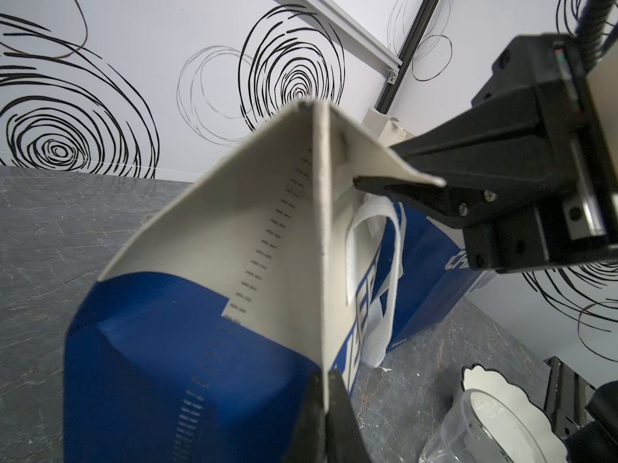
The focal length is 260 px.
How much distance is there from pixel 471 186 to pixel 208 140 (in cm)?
61.5

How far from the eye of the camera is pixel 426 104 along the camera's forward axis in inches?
30.23

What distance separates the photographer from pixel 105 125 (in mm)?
498

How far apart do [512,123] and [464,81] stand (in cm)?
76.0

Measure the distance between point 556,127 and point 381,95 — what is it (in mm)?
850

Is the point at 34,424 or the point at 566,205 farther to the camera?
the point at 34,424

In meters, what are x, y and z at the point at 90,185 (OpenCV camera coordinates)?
(-0.360, -0.072, 0.452)

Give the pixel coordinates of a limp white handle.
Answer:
(377, 345)

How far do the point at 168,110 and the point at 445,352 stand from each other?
684mm

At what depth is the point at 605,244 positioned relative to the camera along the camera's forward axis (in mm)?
98

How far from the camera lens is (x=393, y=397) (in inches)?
12.87

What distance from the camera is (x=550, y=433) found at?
32.5cm

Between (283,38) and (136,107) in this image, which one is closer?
(136,107)

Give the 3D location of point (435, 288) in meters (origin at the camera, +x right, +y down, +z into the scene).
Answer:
(0.163, 0.070, 0.324)

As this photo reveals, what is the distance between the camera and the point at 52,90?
438mm

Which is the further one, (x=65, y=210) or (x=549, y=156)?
(x=65, y=210)

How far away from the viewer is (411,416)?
31.6cm

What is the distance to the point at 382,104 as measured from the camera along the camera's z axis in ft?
2.79
